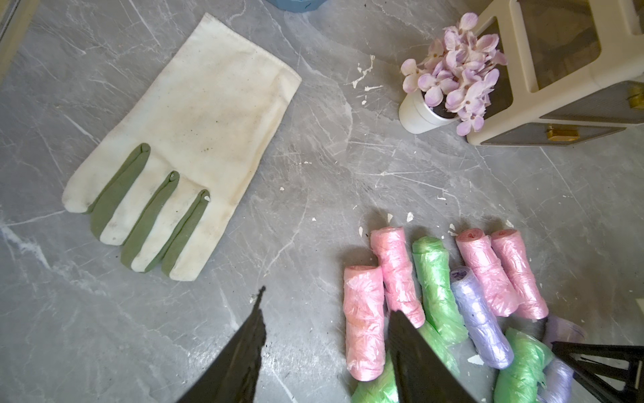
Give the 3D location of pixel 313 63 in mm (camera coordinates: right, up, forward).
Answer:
(-14, 162, 296)

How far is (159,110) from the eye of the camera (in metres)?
0.233

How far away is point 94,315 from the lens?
0.669 ft

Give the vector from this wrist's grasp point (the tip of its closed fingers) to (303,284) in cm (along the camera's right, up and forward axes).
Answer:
(-2.3, -4.2, 15.6)

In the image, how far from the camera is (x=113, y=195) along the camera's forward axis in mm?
210

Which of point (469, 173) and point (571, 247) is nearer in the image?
point (469, 173)

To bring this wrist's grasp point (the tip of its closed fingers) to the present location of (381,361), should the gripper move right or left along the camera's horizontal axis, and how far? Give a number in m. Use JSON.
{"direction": "right", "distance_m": 0.057}

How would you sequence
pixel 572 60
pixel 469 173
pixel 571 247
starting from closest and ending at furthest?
pixel 572 60 → pixel 469 173 → pixel 571 247

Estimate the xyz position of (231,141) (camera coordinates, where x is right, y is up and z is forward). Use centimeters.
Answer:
(-10.0, 5.5, 24.5)

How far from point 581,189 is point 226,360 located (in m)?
0.561

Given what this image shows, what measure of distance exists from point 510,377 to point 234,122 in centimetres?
42.8

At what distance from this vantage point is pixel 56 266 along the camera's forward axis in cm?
20.3

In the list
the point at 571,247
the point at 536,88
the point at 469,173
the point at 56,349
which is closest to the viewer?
the point at 56,349

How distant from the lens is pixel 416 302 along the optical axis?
0.802 ft

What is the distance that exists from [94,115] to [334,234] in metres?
0.275

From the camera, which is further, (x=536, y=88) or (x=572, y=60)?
(x=536, y=88)

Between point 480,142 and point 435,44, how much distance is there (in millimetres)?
157

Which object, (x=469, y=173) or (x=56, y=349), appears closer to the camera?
(x=56, y=349)

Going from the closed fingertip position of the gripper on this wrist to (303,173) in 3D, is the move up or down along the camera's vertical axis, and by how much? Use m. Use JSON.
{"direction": "up", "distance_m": 0.076}

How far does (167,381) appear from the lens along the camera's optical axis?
0.210 m

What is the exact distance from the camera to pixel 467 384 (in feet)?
0.915

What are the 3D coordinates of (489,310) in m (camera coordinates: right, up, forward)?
(0.197, -0.128, 0.267)

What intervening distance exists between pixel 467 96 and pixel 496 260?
0.625 feet

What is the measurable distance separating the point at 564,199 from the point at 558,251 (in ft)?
0.272

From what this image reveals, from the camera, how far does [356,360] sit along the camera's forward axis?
22.1 centimetres

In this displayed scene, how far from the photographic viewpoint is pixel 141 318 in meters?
0.212

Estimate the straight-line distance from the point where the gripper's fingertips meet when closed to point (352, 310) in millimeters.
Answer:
157
